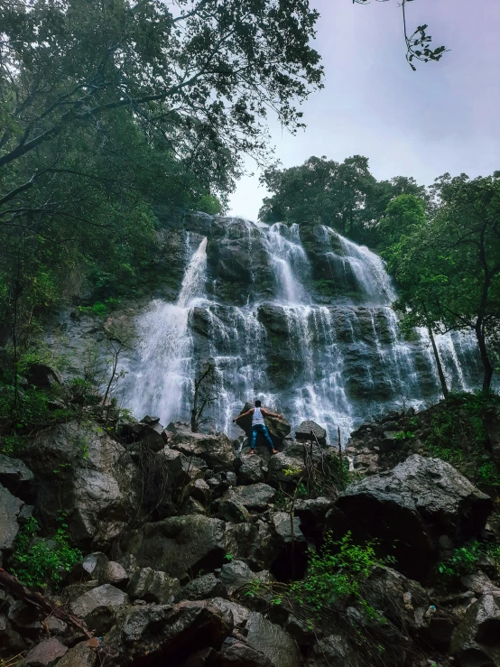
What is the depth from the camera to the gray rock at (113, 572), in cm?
384.8
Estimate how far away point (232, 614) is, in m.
3.096
